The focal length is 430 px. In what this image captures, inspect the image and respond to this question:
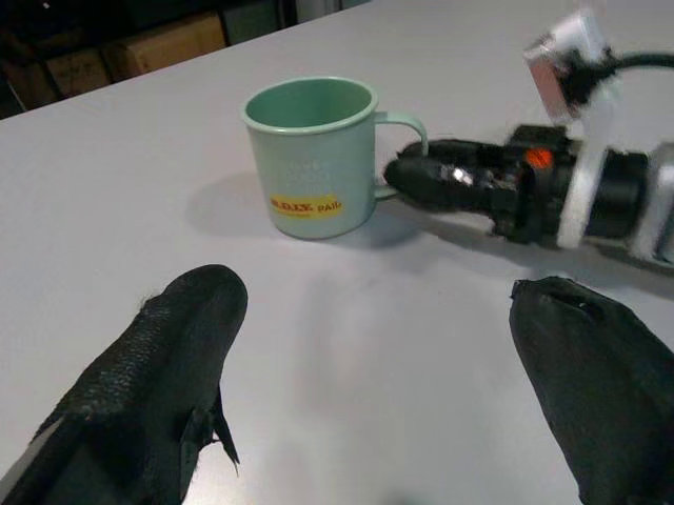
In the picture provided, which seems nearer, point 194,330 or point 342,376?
point 194,330

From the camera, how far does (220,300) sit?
0.270 feet

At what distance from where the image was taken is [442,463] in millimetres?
182

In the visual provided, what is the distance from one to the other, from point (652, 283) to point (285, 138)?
22.2cm

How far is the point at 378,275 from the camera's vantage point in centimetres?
26.5

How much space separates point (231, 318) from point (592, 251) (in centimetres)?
24.9

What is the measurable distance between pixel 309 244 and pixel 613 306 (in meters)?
0.23

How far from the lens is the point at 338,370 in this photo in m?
0.22

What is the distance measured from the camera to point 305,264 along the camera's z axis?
0.28 m

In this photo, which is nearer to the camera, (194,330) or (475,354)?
(194,330)

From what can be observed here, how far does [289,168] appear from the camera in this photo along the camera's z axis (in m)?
0.26

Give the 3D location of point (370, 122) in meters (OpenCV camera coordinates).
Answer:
(0.017, -0.078, 0.259)

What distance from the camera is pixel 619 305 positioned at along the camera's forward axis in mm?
73

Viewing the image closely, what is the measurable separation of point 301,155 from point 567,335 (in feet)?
0.64

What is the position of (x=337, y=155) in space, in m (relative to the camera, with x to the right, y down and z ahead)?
(-0.003, -0.057, 0.252)

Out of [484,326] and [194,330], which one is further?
[484,326]

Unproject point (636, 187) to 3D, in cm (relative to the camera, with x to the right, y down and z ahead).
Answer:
(14.6, -3.2, 21.2)

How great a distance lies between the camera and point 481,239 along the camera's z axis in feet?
0.92

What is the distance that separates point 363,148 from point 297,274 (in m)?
0.09

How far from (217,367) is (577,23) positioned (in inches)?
7.96

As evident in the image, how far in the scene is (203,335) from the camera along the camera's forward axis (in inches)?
2.93
